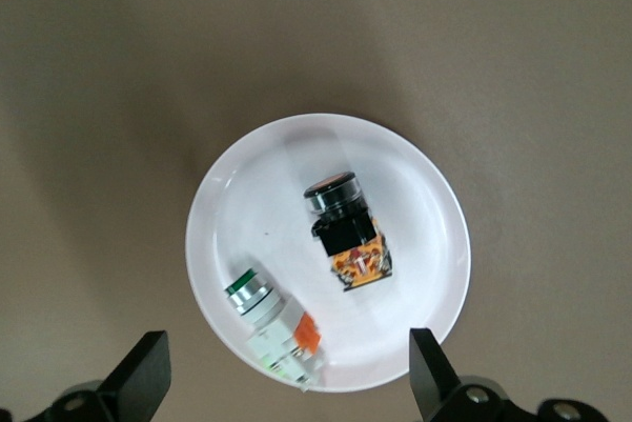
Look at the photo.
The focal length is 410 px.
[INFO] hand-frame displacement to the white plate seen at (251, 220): 32 mm to the left, 24 mm up and 121 mm forward
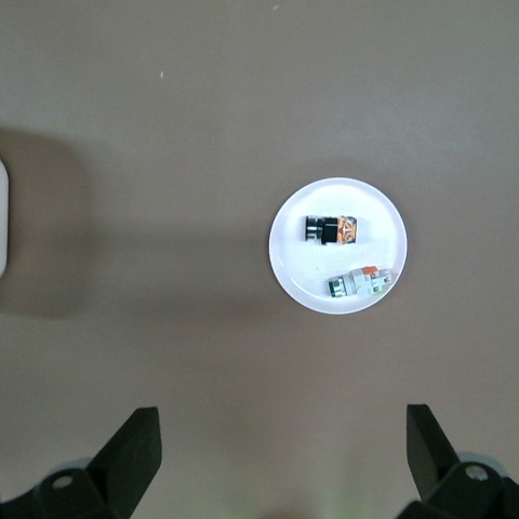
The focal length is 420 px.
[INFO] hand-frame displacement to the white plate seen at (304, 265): 6 mm to the right, 5 mm up and 420 mm forward
